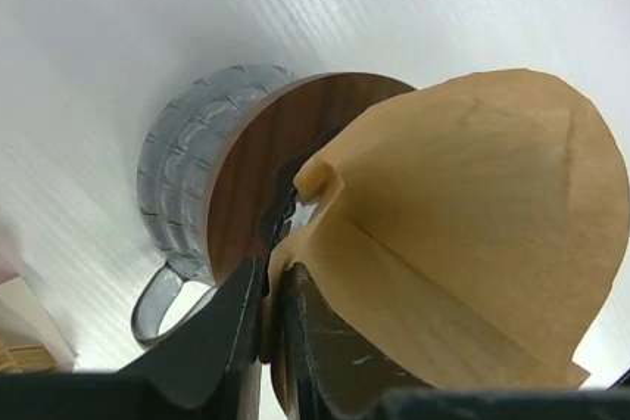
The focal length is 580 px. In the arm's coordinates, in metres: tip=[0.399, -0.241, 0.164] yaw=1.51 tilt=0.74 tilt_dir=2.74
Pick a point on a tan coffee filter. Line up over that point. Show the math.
Tan coffee filter: at (464, 239)
Spot straight below the gripper: (239, 242)
Offset right in the picture: about 0.064 m
Offset up in the picture: about 0.003 m
Picture right, in the arm's axes = (cos(yaw), sin(yaw)) = (cos(1.51), sin(1.51)) = (0.061, 0.998)
Picture up, in the arm's axes = (-sin(yaw), cos(yaw)) = (-0.998, 0.061)
Move = offset right * picture right + offset up * picture up = 0.064 * (0.061, 0.998) + 0.003 * (-0.998, 0.061) = (0.001, 0.064) m
New position = tip + move = (0.399, -0.241) + (0.001, 0.064) = (0.400, -0.177) m
Length of the move = sqrt(0.001^2 + 0.064^2) = 0.064 m
Already lined up (within 0.02 m)? 0.064 >= 0.02, so no
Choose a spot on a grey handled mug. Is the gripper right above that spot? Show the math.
Grey handled mug: at (187, 139)
Spot straight below the gripper: (239, 242)
Offset right in the picture: about -0.005 m
Offset up in the picture: about 0.028 m
Picture right, in the arm's axes = (cos(yaw), sin(yaw)) = (cos(1.51), sin(1.51)) = (0.061, 0.998)
Picture up, in the arm's axes = (-sin(yaw), cos(yaw)) = (-0.998, 0.061)
Move = offset right * picture right + offset up * picture up = -0.005 * (0.061, 0.998) + 0.028 * (-0.998, 0.061) = (-0.028, -0.003) m
New position = tip + move = (0.399, -0.241) + (-0.028, -0.003) = (0.371, -0.244) m
Length of the move = sqrt((-0.028)^2 + (-0.003)^2) = 0.028 m
Lined up (within 0.02 m)? 0.028 >= 0.02, so no
